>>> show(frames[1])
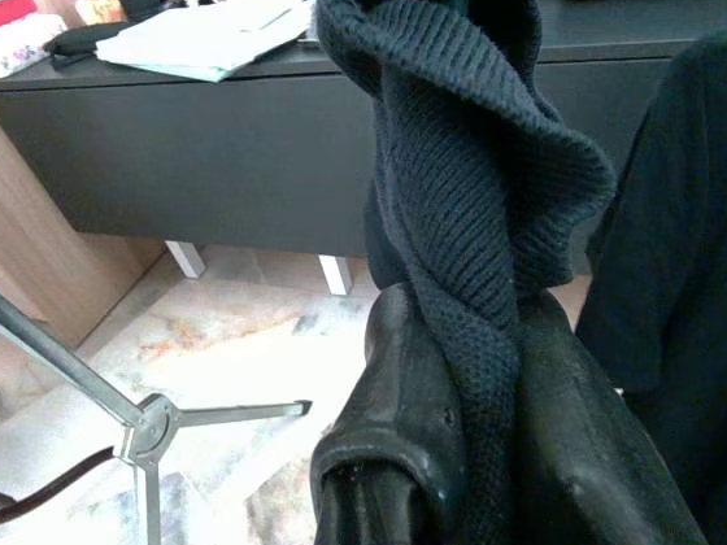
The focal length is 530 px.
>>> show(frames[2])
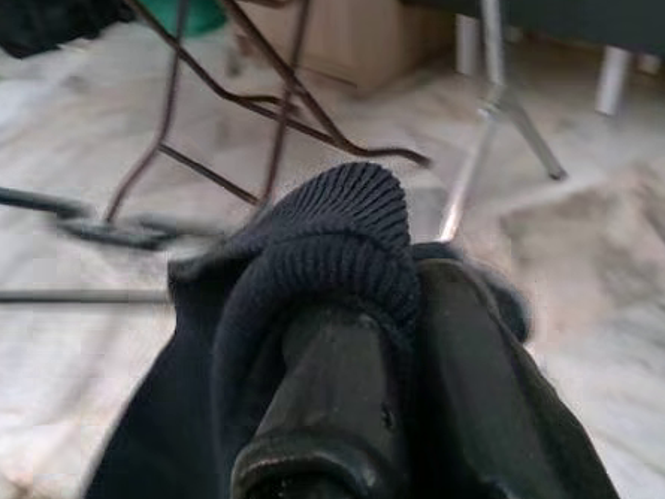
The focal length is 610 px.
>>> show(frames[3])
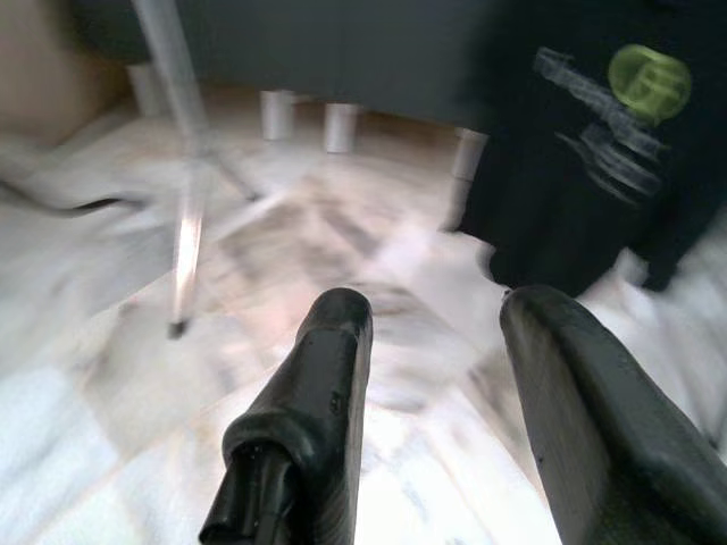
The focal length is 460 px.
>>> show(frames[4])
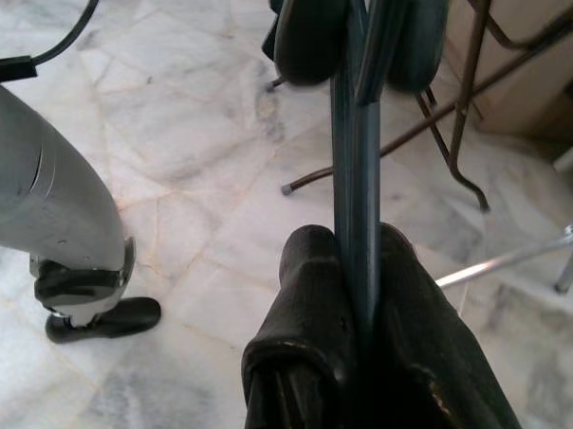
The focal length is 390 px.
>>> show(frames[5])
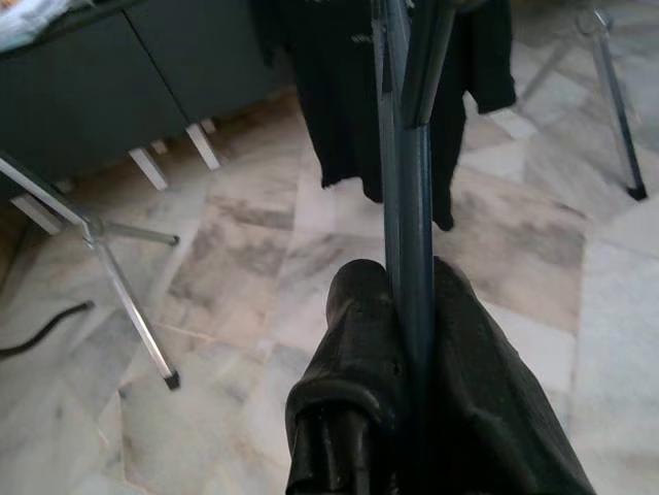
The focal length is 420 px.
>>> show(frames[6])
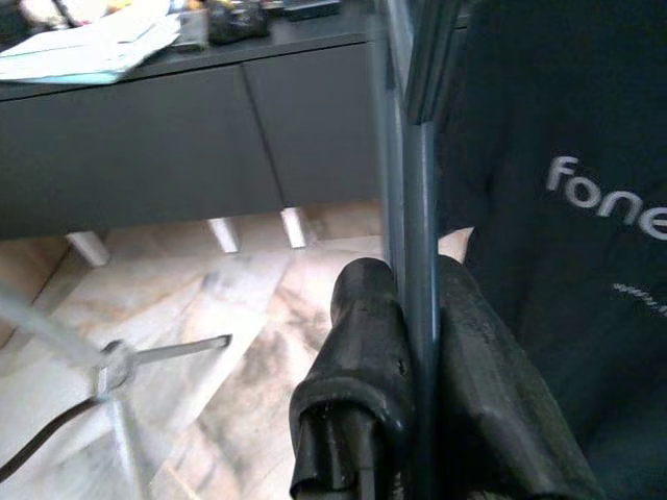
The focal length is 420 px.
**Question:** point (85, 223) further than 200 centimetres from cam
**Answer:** no

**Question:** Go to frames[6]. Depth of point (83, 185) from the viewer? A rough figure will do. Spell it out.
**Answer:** eighty-nine centimetres

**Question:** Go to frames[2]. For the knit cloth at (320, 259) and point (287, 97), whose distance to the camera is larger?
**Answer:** point (287, 97)

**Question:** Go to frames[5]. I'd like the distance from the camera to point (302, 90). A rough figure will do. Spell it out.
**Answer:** eighty-one centimetres

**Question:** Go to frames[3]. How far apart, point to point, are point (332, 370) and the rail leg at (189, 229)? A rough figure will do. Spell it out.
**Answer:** eighty-eight centimetres

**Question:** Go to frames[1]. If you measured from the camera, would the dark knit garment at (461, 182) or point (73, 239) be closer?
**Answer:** the dark knit garment at (461, 182)

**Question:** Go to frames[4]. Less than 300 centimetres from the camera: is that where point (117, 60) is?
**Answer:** yes

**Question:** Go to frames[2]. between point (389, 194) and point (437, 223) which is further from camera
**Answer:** point (437, 223)

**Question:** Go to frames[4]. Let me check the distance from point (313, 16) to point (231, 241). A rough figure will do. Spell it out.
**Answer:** eighty-one centimetres

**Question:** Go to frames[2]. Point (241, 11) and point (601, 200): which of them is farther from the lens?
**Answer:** point (601, 200)

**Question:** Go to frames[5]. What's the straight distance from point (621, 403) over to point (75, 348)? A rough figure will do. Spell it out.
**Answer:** one hundred nineteen centimetres

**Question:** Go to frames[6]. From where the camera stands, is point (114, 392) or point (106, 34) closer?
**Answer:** point (114, 392)

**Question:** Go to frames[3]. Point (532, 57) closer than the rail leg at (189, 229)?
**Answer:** yes

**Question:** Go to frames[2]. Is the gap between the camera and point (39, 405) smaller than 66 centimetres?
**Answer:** no

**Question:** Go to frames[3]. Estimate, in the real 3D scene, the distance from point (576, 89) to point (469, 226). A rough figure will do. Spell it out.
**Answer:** thirty-four centimetres

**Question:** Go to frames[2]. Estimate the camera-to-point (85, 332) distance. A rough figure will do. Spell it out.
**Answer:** one hundred fourteen centimetres

